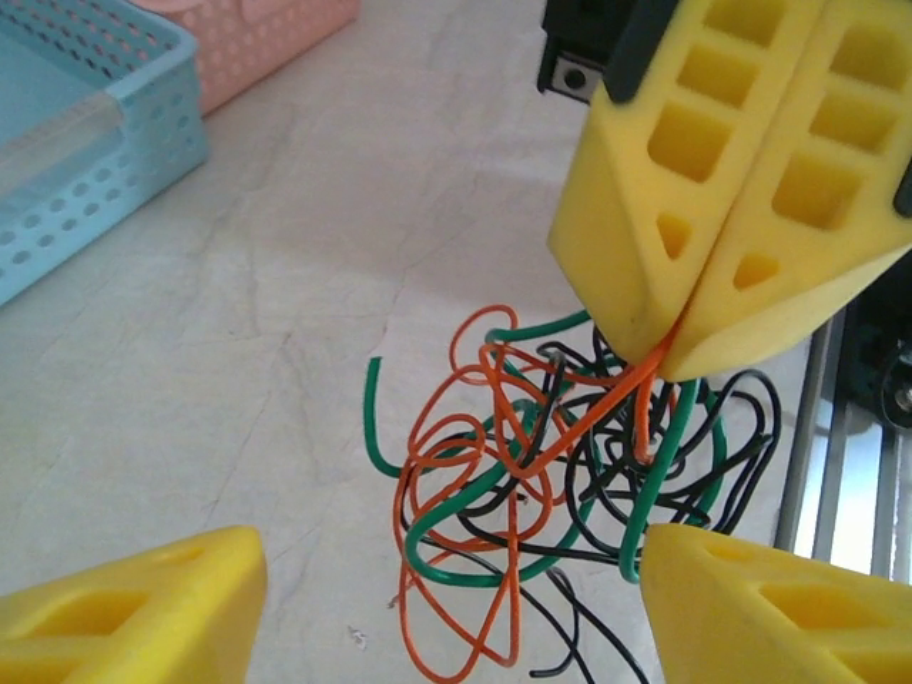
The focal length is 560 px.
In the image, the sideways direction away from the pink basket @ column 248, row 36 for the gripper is right.
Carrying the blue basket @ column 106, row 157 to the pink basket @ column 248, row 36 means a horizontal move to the right in the frame.
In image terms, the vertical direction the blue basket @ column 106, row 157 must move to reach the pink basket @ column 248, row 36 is up.
